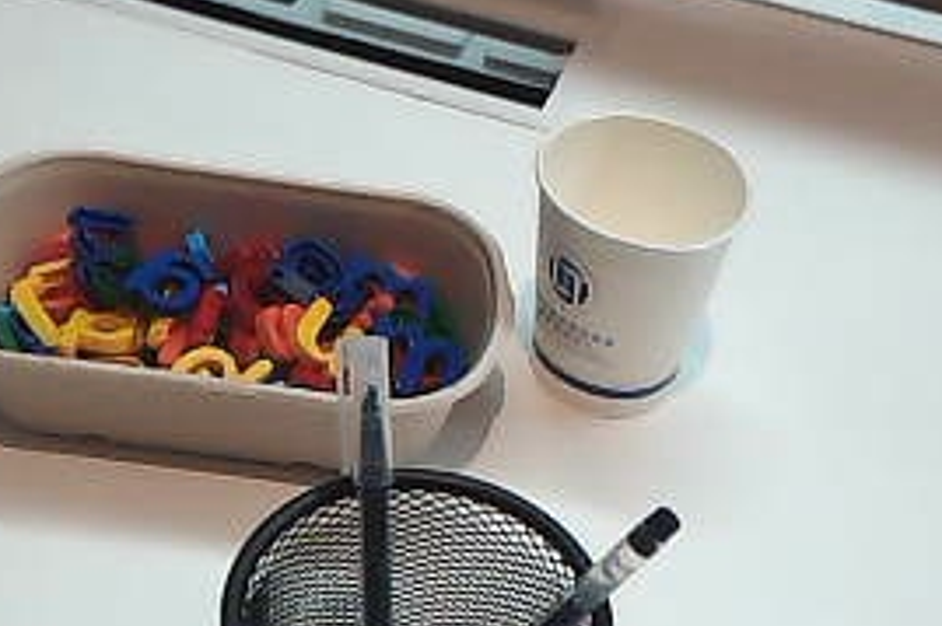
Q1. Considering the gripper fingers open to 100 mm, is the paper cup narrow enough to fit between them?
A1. Yes.

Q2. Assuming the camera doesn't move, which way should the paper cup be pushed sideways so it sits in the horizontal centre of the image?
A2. left

